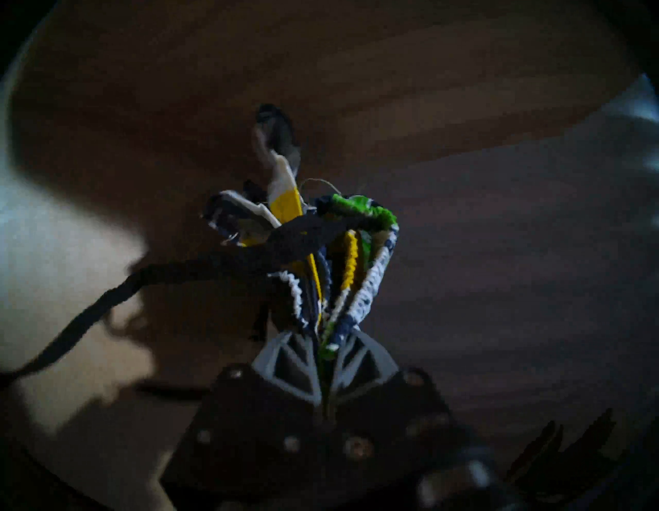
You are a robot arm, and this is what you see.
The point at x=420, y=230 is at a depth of 32.2 inches.
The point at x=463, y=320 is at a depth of 31.3 inches.
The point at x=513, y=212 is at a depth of 28.9 inches.
